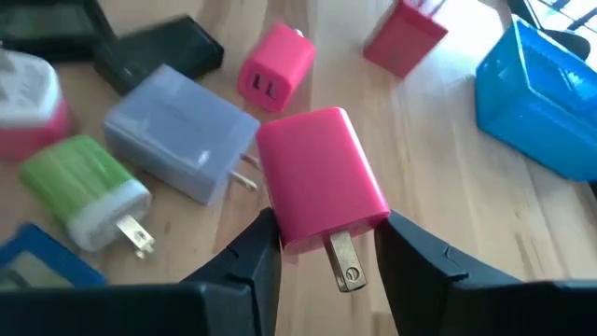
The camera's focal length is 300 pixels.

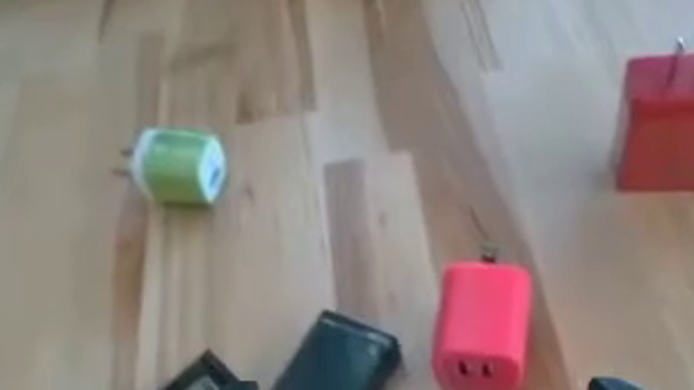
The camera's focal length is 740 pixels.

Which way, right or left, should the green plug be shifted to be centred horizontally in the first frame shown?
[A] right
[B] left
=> A
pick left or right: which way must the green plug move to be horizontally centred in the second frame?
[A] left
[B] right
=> B
